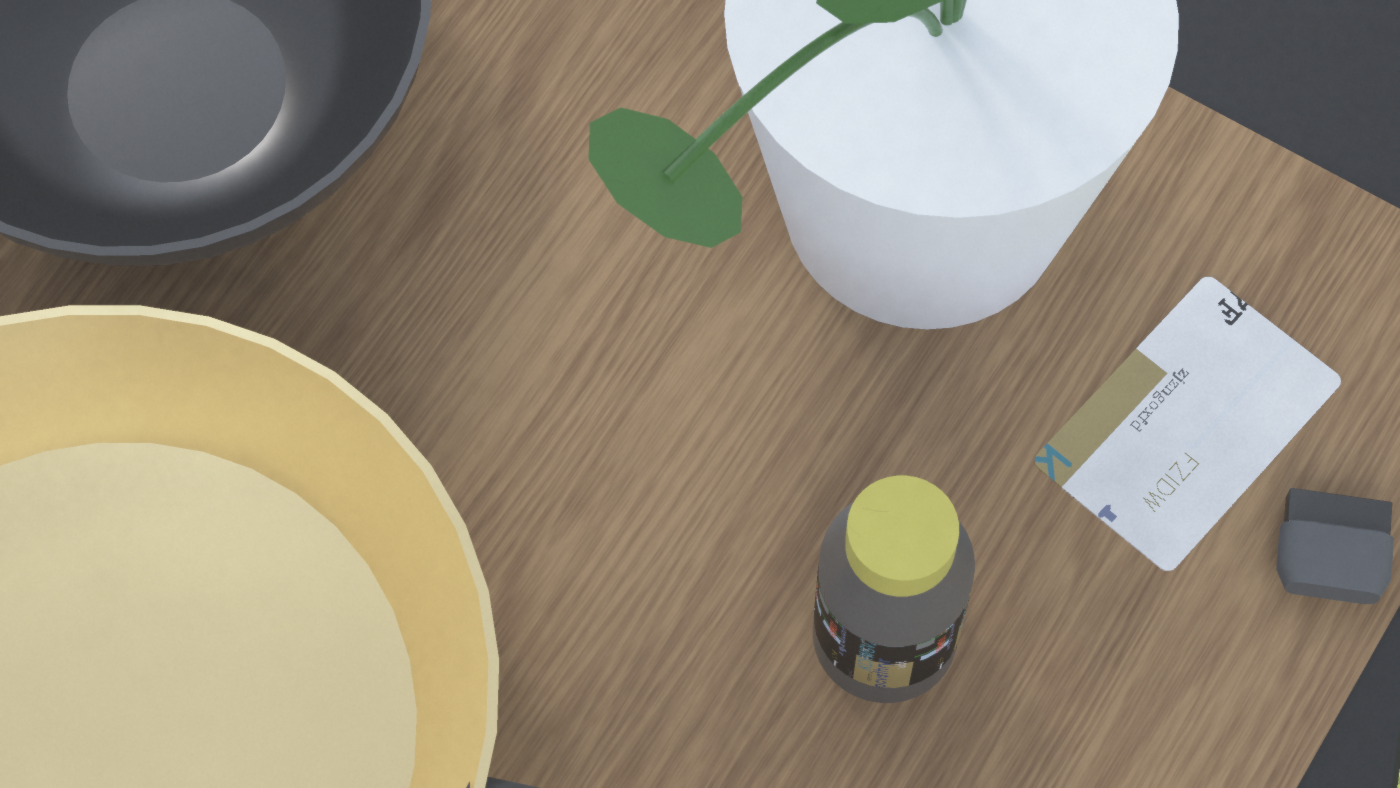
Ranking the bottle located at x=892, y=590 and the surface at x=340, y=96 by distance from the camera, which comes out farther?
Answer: the surface at x=340, y=96
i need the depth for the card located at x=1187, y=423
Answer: 86.2 cm
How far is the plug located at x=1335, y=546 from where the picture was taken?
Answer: 83.3 cm
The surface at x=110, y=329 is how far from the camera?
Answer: 83.3 cm
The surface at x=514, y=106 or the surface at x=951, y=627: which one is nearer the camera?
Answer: the surface at x=951, y=627
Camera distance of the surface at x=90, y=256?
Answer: 82.8 cm
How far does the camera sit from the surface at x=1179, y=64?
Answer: 91.5 cm
